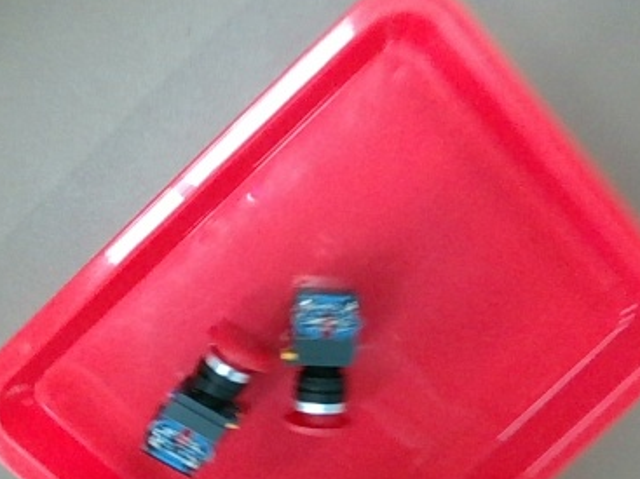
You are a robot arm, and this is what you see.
**Estimate depth: the red tray @ (464, 204).**
15.0 in

**distance camera the spot at pixel (82, 74)**
14.1 in

**What's the distance from my viewpoint to the spot at pixel (639, 455)?**
15.9 in

**Tell me the distance from the viewpoint to the spot at pixel (424, 23).**
13.7 in

**Between the red tray @ (464, 204) and the spot at pixel (424, 23), how far is it?**
3.9 in

**How far from the spot at pixel (40, 131) is the spot at pixel (245, 458)?**
8.3 in

**Give the depth of the spot at pixel (525, 290) relative to the camera.**
15.3 in

